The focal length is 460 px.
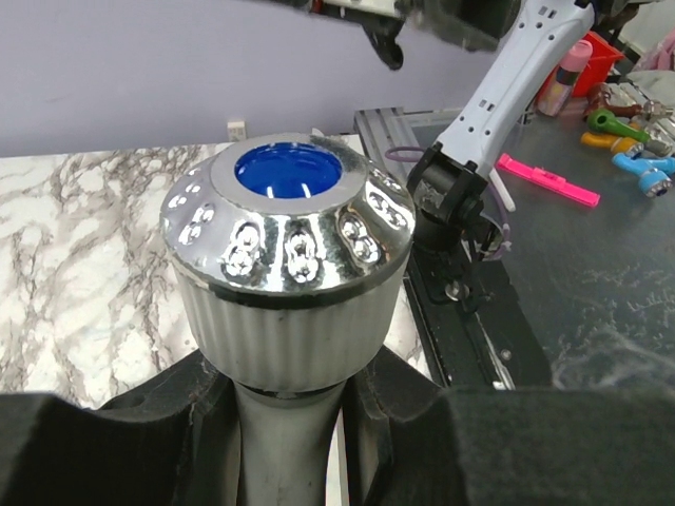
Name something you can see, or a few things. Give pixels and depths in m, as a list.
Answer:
- knob [288, 242]: 0.056 m
- pink stick [546, 179]: 0.721 m
- grey bench [631, 295]: 0.602 m

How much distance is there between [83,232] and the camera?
623 mm

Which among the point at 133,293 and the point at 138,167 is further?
the point at 138,167

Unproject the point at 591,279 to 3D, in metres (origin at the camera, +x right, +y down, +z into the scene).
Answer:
(0.337, 0.036, 0.615)

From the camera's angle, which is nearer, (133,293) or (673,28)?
(133,293)

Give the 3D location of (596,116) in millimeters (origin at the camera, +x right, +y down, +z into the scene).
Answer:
(438, -231, 783)

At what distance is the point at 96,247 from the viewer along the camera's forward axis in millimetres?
608

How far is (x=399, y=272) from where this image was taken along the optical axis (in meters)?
0.066

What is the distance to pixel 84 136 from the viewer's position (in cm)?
75.3

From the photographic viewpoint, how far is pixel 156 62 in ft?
2.260

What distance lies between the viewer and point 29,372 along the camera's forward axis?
0.492 m

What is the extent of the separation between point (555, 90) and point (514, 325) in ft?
1.570

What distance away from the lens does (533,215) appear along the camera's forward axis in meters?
0.686

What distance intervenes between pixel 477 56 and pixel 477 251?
1.248 ft

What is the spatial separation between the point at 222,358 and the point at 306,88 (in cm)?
76.3

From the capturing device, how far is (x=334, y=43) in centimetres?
72.6

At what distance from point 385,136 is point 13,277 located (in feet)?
1.946

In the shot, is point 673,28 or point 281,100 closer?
point 281,100
